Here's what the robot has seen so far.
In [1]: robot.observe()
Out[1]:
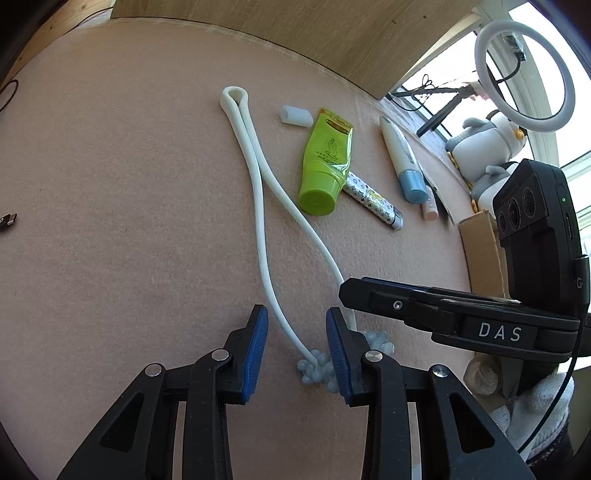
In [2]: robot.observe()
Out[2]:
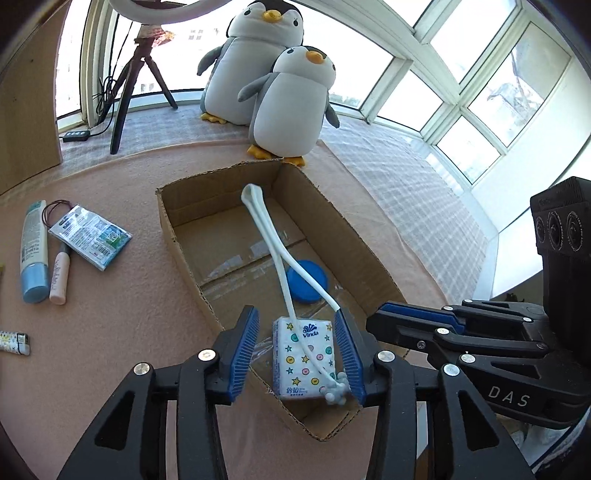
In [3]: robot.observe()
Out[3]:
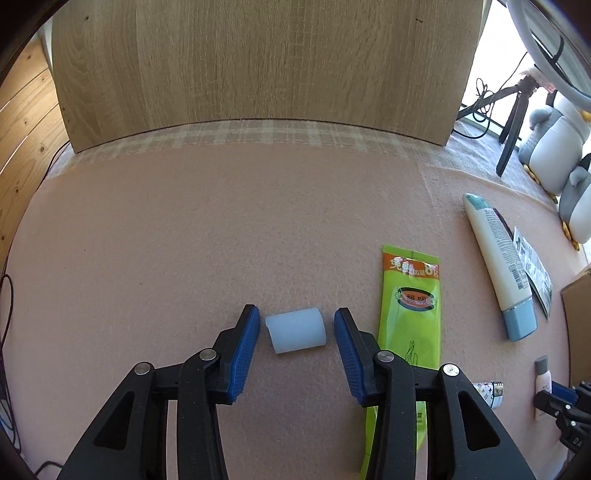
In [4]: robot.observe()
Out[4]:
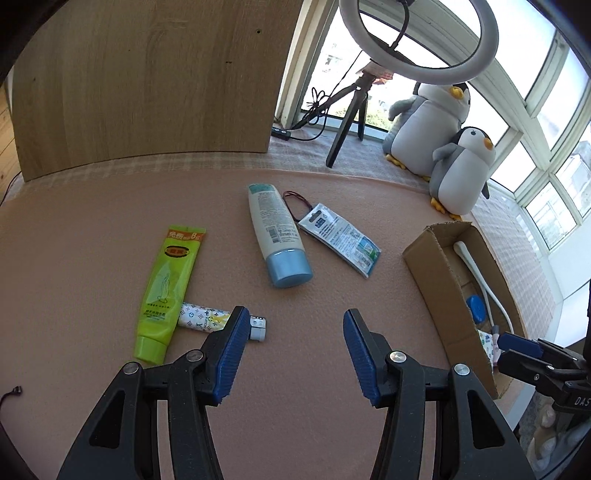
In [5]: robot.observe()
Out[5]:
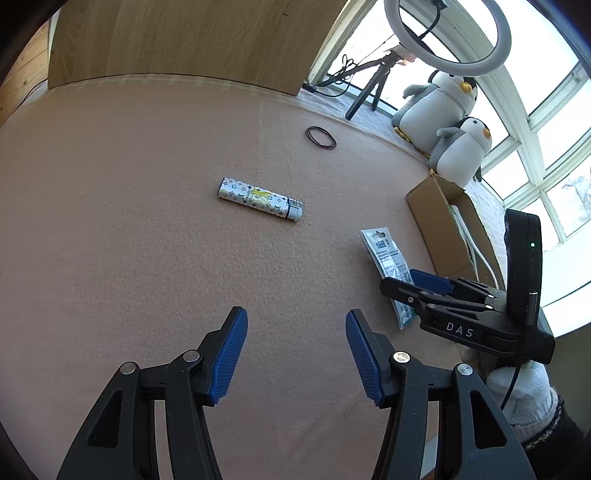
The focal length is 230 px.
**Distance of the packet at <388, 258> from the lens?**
About 8.8 inches.

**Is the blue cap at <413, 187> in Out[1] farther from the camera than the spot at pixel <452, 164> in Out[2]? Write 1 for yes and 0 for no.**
0

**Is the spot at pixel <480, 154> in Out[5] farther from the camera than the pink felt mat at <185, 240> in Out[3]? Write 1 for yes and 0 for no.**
1

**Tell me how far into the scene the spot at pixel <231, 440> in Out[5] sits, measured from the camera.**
About 4.6 inches.

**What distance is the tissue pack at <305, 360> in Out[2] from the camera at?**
About 7.0 inches.

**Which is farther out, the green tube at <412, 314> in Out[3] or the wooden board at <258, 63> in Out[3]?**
The wooden board.

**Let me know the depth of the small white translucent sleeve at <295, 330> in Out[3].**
About 4.5 inches.

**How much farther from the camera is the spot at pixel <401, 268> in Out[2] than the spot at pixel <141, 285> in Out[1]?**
9.9 inches.

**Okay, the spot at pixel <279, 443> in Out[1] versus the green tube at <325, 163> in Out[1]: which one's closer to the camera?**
The spot at pixel <279, 443> in Out[1].

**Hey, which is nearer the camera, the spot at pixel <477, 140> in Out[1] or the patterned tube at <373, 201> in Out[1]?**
The patterned tube at <373, 201> in Out[1].

